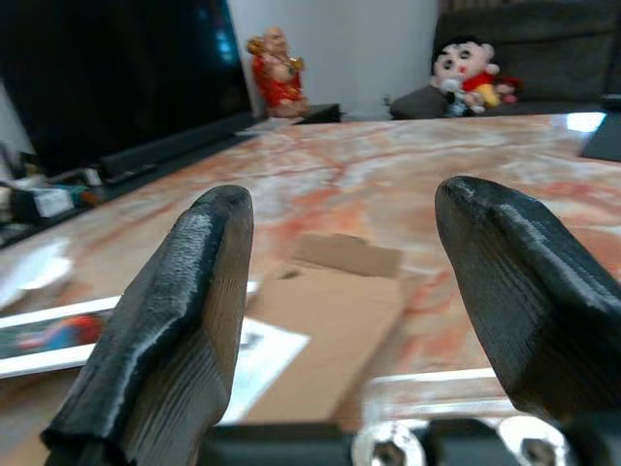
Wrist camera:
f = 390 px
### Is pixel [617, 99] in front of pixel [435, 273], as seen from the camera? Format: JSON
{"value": false}

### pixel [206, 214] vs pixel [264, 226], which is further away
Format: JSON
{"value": "pixel [264, 226]"}

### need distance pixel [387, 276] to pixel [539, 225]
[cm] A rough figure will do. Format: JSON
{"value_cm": 26}

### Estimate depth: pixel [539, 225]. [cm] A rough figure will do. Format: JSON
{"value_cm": 7}

